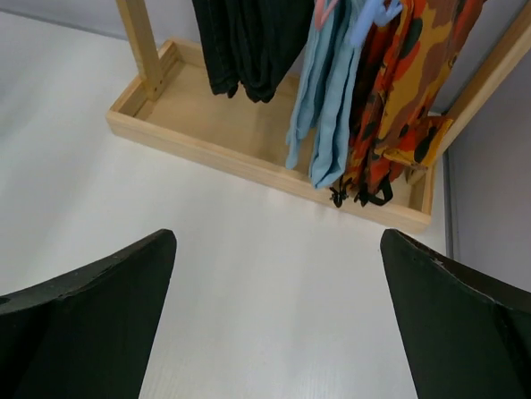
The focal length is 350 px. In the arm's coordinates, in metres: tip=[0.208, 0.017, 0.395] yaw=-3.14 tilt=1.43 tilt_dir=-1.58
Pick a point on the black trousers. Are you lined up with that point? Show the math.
Black trousers: at (253, 13)
Going straight down, the gripper lands at: (249, 352)
Gap right in the image ≈ -0.023 m
Gap up in the image ≈ 0.297 m
Image right, in the arm's axes = (cos(yaw), sin(yaw)) = (cos(-3.14), sin(-3.14)) = (-1.000, -0.002)
Image up, in the arm's axes = (-sin(yaw), cos(yaw)) = (0.002, -1.000)
Move = gap right × image right + gap up × image up = -0.023 × (-1.000, -0.002) + 0.297 × (0.002, -1.000) = (0.024, -0.297) m
Goal = tip + move = (0.208, 0.017) + (0.024, -0.297) = (0.232, -0.280) m
Distance to move = √(0.024² + (-0.297)²) = 0.298 m
Lined up (within 0.02 m)? 0.298 ≥ 0.02, so no
